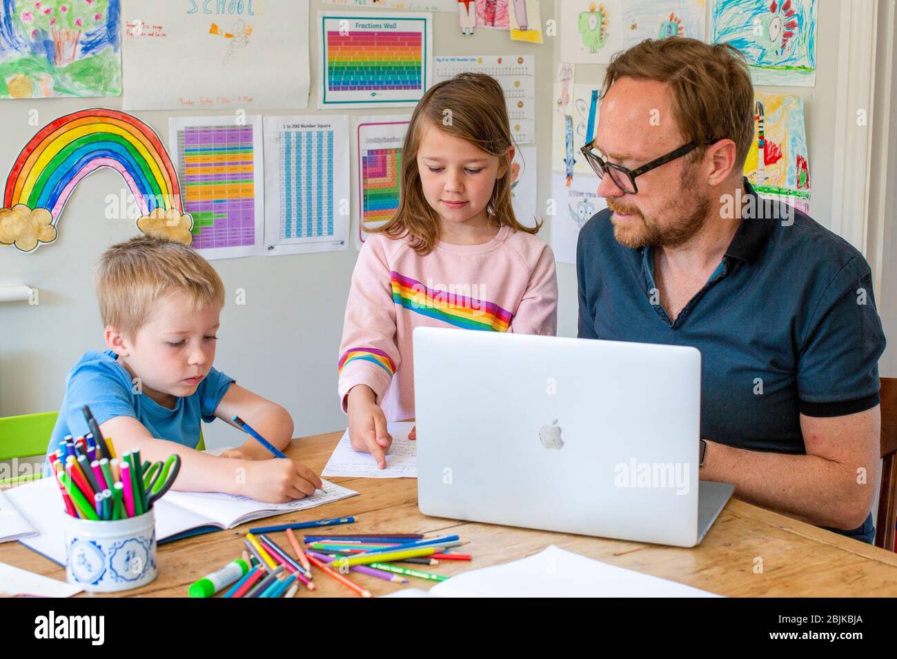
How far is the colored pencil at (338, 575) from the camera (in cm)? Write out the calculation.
Edge pixels: (306, 556), (370, 597)
Actual size parallel to the image plane ~ 8.7 cm
Size in the image = sqrt((370 - 306)**2 + (597 - 556)**2) = 76 px
Focal length ~ 970 px
Distance = focal length * actual size / size in the image = 970 * 8.7 / 76 = 111.0 cm
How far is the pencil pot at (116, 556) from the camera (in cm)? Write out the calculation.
Edge pixels: (66, 550), (156, 550)
Actual size parallel to the image plane ~ 10.0 cm
Size in the image = 156 - 66 = 90 px
Distance = focal length * actual size / size in the image = 970 * 10.0 / 90 = 107.8 cm
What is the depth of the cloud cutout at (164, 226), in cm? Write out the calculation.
Edge pixels: (136, 221), (192, 235)
Actual size parallel to the image plane ~ 15.9 cm
Size in the image = sqrt((192 - 136)**2 + (235 - 221)**2) = 58 px
Distance = focal length * actual size / size in the image = 970 * 15.9 / 58 = 265.9 cm
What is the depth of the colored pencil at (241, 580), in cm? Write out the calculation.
Edge pixels: (224, 596), (257, 565)
Actual size parallel to the image plane ~ 5.1 cm
Size in the image = sqrt((257 - 224)**2 + (596 - 565)**2) = 45 px
Distance = focal length * actual size / size in the image = 970 * 5.1 / 45 = 109.9 cm
